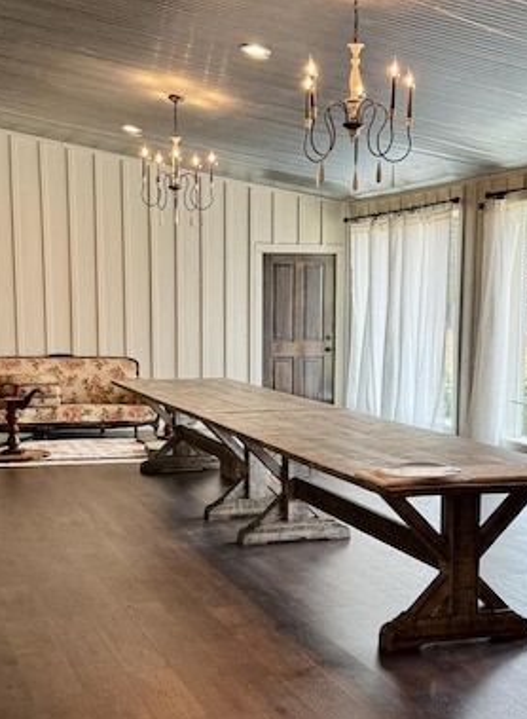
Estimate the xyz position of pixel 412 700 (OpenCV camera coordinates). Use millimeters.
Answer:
(484, 1110, 3534)

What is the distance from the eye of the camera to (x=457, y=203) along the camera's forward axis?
31.3 feet

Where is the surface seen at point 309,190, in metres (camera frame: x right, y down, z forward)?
(0.49, -1.74, 11.71)

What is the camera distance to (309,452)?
4.54 metres

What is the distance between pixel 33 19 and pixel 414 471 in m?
4.24

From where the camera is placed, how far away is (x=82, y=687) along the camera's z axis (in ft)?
12.0

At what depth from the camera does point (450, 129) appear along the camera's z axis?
783cm

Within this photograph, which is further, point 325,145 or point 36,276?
point 36,276

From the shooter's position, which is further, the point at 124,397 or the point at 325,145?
the point at 124,397

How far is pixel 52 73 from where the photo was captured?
823cm

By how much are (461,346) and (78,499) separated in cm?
377

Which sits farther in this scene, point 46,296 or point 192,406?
point 46,296

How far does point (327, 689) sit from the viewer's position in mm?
3648

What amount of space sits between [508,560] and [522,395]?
11.1ft

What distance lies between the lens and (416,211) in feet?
33.6

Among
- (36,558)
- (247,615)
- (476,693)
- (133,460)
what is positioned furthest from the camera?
(133,460)

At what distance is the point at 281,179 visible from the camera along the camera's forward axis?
1131 centimetres

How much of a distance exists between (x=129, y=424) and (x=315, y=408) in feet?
14.2

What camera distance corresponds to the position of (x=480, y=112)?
721 cm

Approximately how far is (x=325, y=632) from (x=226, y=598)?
0.63 meters

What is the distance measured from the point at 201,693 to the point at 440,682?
2.69 ft

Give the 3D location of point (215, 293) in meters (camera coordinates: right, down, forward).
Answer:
(-0.49, -0.67, 11.59)

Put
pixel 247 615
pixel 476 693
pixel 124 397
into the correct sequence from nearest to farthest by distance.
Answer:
pixel 476 693
pixel 247 615
pixel 124 397
